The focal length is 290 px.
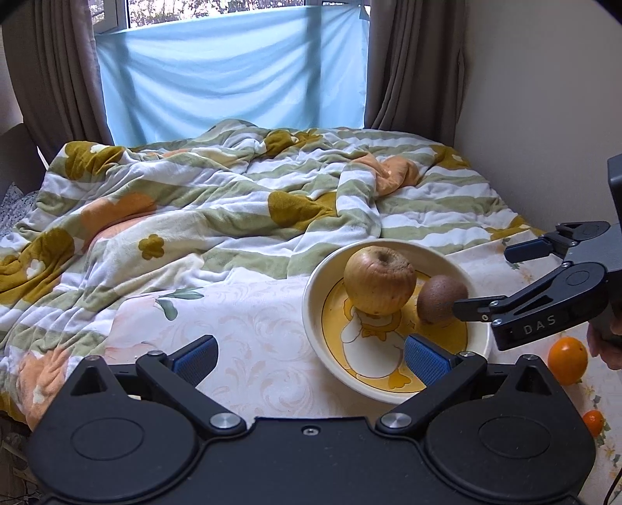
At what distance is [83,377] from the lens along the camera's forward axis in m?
0.069

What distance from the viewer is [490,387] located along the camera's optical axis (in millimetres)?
82

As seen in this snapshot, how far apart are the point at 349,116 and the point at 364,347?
4.562ft

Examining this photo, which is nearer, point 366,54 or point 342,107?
point 366,54

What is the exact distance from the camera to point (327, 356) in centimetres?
23.7

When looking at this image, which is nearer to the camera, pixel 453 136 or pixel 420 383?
pixel 420 383

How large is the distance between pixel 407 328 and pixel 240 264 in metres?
0.399

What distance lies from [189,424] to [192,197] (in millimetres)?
784

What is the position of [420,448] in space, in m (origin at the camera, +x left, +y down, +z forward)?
(-0.024, 0.039, 0.052)

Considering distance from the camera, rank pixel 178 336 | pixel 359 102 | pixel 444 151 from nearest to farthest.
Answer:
pixel 178 336 < pixel 444 151 < pixel 359 102

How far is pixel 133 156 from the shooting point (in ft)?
2.438

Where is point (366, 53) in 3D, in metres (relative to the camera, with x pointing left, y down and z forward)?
(-0.255, -1.012, 1.048)

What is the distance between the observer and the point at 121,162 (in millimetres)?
705

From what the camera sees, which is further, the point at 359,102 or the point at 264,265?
the point at 359,102

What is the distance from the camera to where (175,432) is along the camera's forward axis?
53 millimetres

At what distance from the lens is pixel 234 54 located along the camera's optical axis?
1006 millimetres

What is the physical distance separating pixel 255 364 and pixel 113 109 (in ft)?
4.795

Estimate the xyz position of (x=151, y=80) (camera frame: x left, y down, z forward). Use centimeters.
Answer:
(75.3, -90.0, 99.0)

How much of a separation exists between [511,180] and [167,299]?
116.3 centimetres

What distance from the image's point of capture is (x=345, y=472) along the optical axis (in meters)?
0.046

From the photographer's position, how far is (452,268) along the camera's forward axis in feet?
1.006

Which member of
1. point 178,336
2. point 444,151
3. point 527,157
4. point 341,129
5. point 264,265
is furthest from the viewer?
point 341,129

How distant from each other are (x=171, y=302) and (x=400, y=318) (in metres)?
0.258
